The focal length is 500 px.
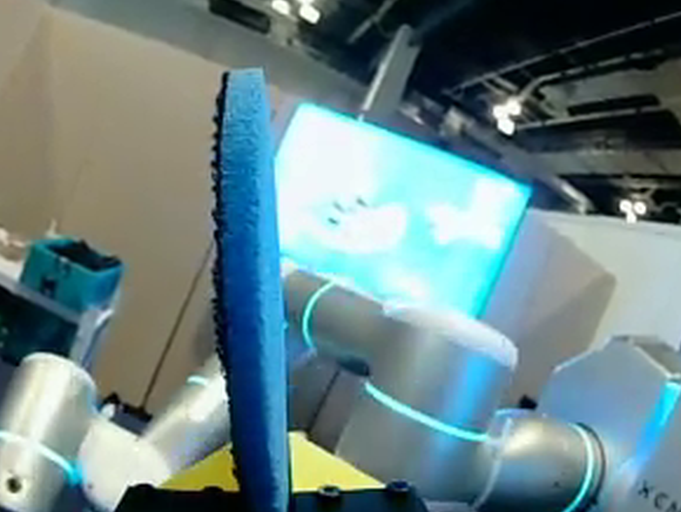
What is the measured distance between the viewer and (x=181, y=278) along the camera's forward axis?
230.9 centimetres

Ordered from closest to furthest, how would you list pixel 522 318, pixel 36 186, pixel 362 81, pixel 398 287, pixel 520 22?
pixel 398 287, pixel 36 186, pixel 522 318, pixel 520 22, pixel 362 81

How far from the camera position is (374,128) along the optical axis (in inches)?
77.81

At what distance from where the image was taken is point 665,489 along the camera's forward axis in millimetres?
322

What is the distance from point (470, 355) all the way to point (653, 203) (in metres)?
8.345

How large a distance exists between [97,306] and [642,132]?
7235mm

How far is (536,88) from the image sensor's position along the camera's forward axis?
631.5 cm

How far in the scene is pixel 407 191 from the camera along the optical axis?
1.920m

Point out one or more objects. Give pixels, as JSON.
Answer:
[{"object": "insole", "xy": [245, 285]}]

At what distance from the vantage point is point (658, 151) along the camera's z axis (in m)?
6.000

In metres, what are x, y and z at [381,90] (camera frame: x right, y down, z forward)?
(0.585, -2.198, 6.378)

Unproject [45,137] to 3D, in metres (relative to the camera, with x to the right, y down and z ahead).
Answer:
(-1.504, -0.617, 2.184)

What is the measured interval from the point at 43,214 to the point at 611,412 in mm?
2527

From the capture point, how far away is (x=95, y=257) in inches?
71.01

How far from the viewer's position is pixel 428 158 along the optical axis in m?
1.897

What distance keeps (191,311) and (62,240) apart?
75.0 centimetres

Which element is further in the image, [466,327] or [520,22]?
[520,22]
